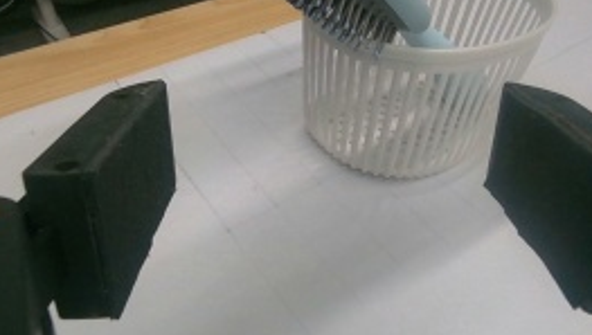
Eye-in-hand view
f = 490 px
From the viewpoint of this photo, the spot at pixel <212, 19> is 17.1 in away.
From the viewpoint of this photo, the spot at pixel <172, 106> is 12.6 in away.
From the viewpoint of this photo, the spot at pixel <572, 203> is 3.3 in away.
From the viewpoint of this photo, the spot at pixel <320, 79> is 10.2 in away.
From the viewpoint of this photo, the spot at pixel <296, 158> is 11.6 in away.
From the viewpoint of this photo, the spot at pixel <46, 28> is 58.2 in away.
